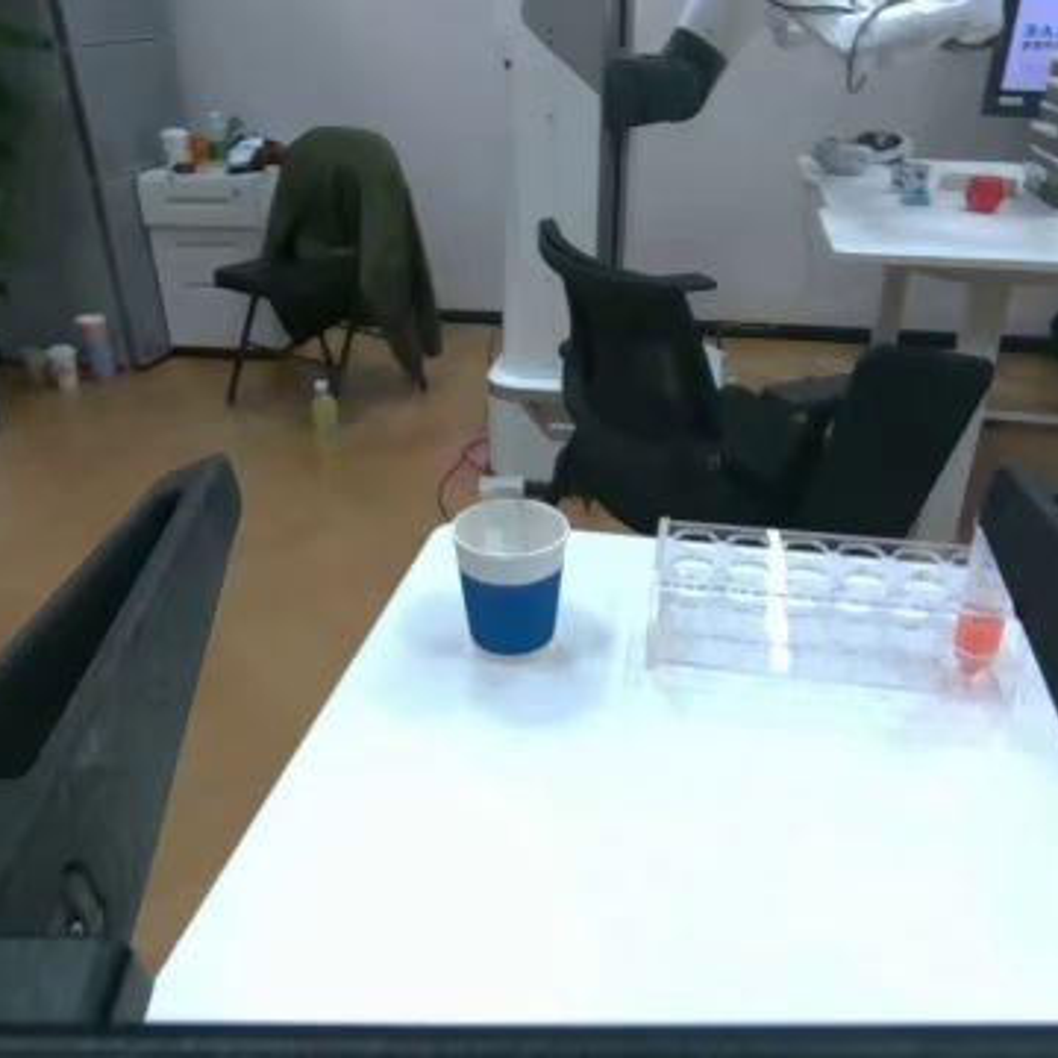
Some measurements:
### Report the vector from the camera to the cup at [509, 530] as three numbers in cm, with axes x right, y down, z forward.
(-1.8, 0.3, 64.4)

